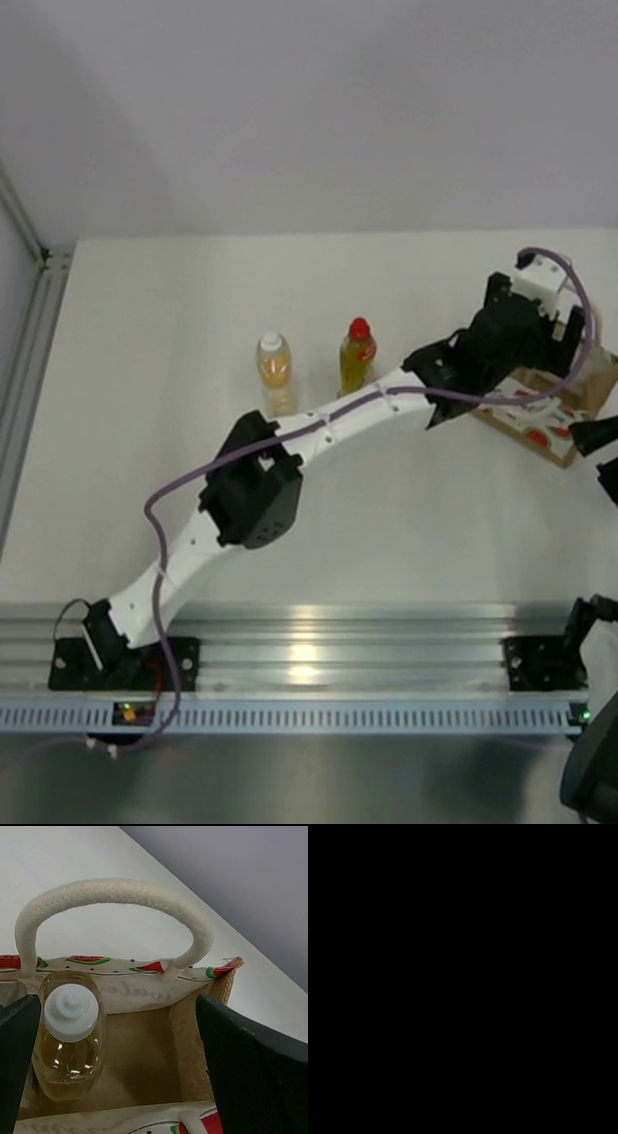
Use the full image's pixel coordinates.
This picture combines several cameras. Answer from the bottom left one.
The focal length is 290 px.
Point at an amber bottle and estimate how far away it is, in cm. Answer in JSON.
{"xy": [69, 1053], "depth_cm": 17.2}
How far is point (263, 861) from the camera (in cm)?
39.1
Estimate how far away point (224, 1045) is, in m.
0.109
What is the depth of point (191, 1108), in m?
0.202
